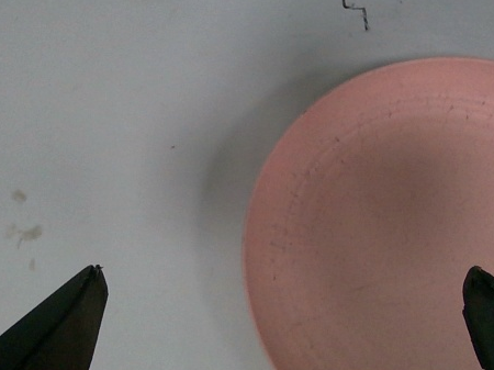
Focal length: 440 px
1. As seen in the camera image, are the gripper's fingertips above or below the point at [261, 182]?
below
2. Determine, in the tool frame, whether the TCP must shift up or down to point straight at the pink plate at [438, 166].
down
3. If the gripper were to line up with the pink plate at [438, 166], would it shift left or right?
right
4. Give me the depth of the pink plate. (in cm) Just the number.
25.8
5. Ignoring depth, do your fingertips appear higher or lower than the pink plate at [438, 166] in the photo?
lower
